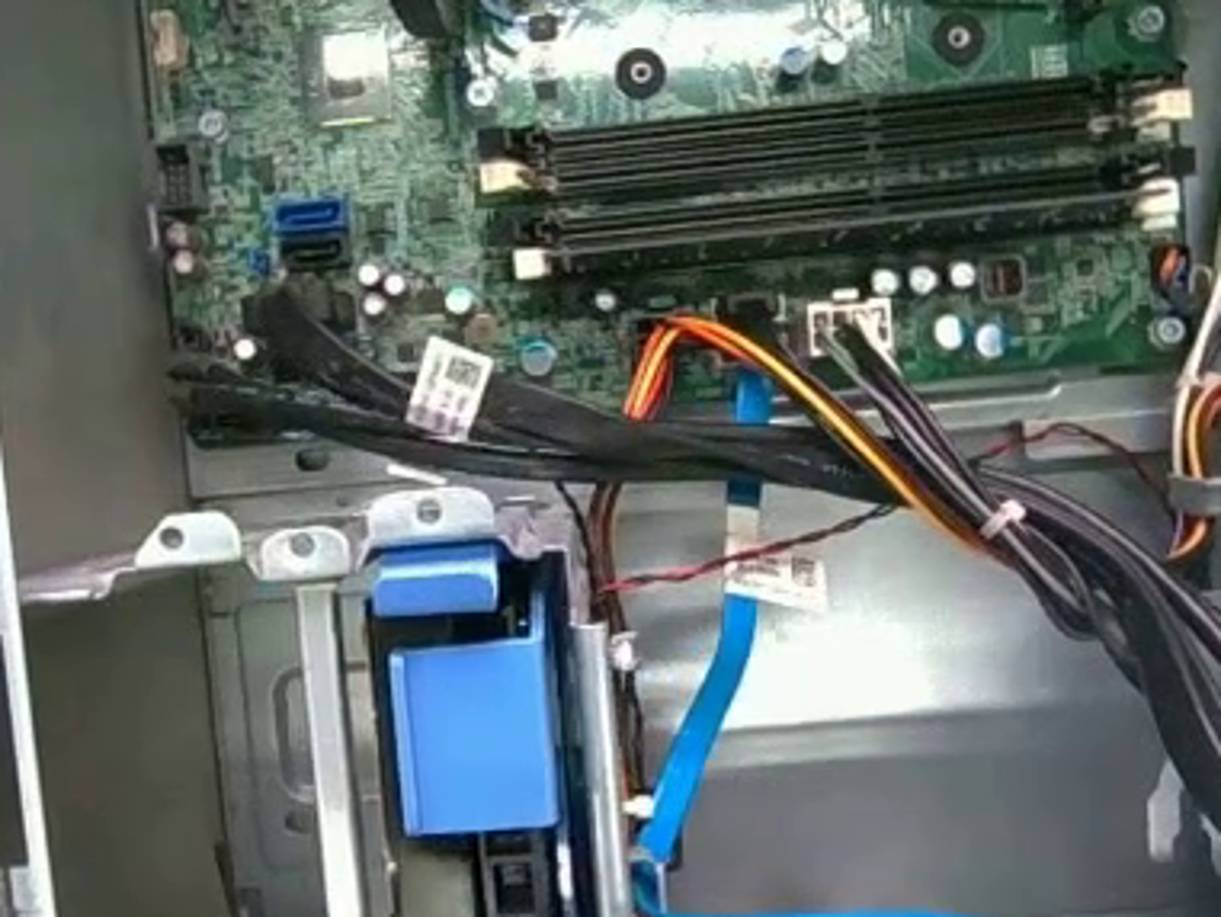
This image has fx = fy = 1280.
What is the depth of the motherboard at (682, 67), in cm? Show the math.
True size: about 24.6 cm
Opposite edges: (152, 67), (1180, 67)
Apparent size = 1180 - 152 = 1028 px
Depth = focal length * true size / apparent size = 1280 * 24.6 / 1028 = 30.6 cm
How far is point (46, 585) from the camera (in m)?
0.181
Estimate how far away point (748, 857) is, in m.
0.335
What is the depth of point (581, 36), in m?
0.307
